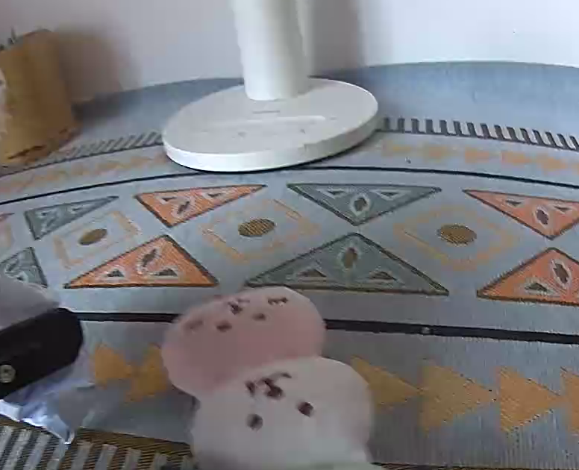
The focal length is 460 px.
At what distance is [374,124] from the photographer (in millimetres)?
304

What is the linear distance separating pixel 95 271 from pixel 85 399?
93 mm

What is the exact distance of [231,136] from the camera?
298 mm

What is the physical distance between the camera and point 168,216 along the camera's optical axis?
0.255 meters

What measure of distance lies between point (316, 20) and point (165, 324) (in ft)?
1.009

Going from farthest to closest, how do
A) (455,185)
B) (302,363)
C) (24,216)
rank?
1. (24,216)
2. (455,185)
3. (302,363)

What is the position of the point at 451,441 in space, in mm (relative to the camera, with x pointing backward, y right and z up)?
(-126, 51, -62)

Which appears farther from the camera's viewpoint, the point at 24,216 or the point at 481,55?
the point at 481,55

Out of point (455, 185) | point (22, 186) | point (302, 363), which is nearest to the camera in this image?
point (302, 363)

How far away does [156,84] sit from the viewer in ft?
1.437

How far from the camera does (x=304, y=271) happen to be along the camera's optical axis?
20.1cm

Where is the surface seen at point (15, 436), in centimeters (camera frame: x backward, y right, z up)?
(-14.4, -10.9, -7.2)

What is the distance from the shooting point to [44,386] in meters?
0.125

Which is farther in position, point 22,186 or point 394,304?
point 22,186

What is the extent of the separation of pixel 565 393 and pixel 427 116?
0.815ft

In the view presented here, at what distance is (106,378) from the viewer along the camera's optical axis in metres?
0.164

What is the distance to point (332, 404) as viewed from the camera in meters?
0.112

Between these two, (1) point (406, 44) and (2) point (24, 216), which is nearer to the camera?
(2) point (24, 216)

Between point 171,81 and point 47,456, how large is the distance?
14.94 inches

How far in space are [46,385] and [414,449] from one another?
0.119 m

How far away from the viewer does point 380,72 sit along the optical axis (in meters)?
0.388

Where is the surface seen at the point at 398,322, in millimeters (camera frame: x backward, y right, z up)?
(-170, 42, -32)

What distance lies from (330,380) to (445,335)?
0.065 m
